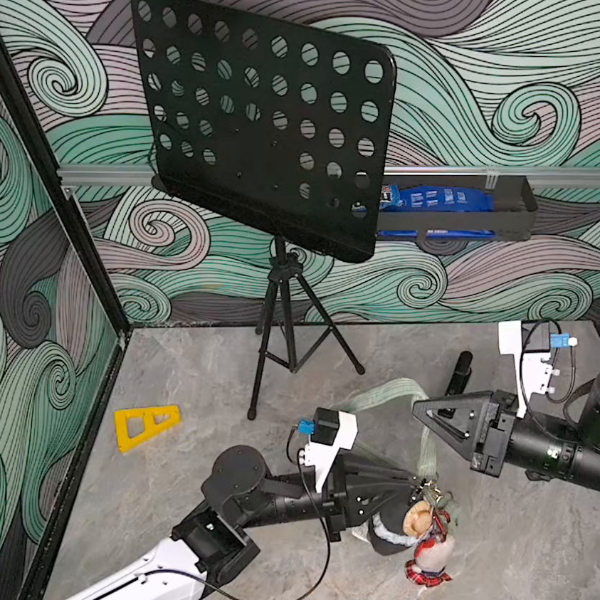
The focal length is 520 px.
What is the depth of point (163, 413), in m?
1.057
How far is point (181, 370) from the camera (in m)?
1.159
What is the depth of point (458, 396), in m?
0.528
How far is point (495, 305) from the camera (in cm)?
123.2
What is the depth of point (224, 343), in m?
1.204
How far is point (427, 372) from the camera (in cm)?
113.3
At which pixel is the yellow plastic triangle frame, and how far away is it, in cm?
(139, 425), 103.7 cm
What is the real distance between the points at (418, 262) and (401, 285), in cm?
7.4
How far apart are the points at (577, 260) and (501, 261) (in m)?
0.171
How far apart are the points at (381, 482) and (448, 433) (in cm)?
12.0
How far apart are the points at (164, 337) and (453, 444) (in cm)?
89.5
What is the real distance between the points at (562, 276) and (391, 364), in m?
0.440
